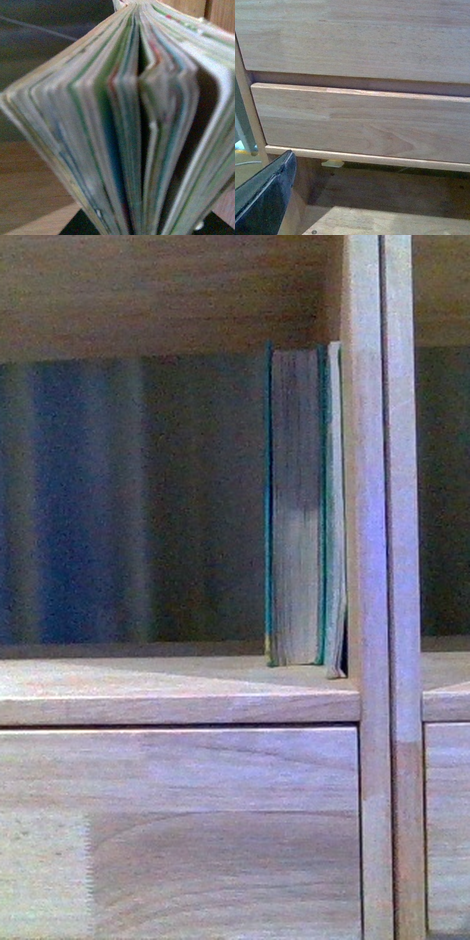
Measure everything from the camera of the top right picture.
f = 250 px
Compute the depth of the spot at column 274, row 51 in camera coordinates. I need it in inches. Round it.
15 inches.
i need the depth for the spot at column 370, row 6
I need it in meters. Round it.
0.31 meters.
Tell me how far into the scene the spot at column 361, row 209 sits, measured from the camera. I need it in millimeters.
753 millimeters.
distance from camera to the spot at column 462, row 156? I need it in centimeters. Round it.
43 centimeters.
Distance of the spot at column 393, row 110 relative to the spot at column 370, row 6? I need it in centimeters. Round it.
16 centimeters.
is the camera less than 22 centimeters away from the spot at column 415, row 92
No.
